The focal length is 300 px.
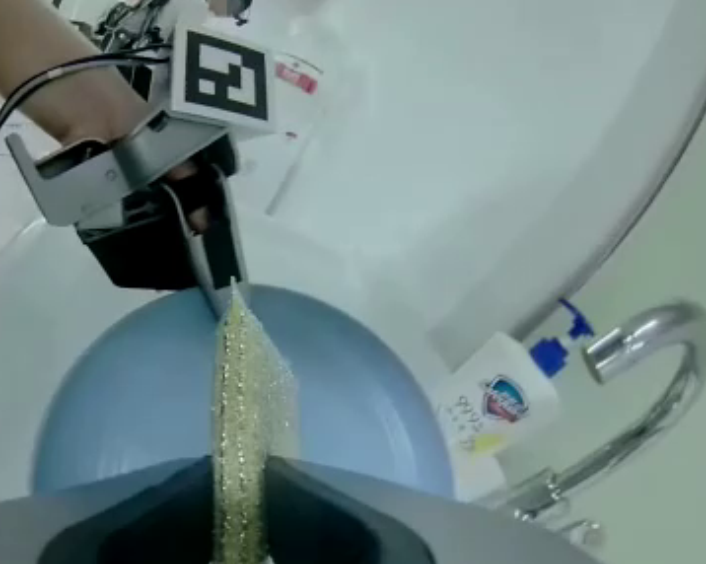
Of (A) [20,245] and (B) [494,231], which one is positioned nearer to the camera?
(A) [20,245]

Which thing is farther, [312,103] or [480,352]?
[312,103]

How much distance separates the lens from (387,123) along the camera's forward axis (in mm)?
757

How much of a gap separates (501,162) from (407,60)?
54.3 cm

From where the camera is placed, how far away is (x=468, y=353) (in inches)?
20.59

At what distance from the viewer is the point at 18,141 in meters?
0.08

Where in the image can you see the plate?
(353, 405)

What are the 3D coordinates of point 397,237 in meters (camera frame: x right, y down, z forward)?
(0.085, -0.083, 0.588)

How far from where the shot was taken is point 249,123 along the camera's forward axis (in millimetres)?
149

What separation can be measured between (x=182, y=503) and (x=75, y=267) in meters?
0.28

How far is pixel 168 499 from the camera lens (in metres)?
0.06

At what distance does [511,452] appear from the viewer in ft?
1.13

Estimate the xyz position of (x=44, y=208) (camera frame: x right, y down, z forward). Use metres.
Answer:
(-0.147, -0.043, 0.094)

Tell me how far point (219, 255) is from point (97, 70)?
0.14 metres

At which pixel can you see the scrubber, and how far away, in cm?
(241, 452), 8.3 cm

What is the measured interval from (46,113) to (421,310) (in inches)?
19.24

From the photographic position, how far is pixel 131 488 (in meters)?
0.06

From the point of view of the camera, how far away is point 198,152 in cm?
14.8

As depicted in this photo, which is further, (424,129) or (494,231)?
(424,129)
